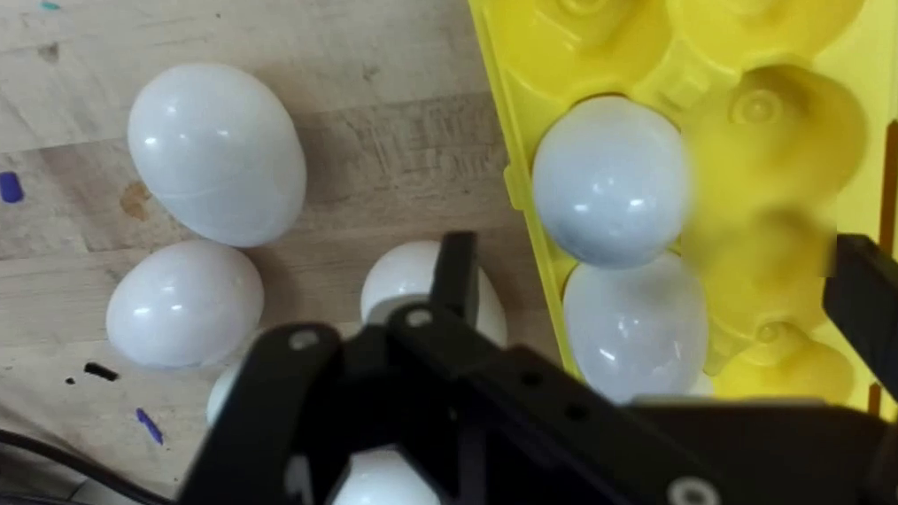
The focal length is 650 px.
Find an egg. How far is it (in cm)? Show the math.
Position in the image: (638, 326)
Edges: (568, 339), (706, 319)
Size in the image = sqrt((706 - 568)^2 + (339 - 319)^2) = 139 px
True size ≈ 4.1 cm
Distance from the camera = focal length * true size / size in the image = 650 * 4.1 / 139 = 19.2 cm
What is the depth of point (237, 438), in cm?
8.6
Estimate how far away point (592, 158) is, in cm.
16.0
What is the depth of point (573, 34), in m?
0.191
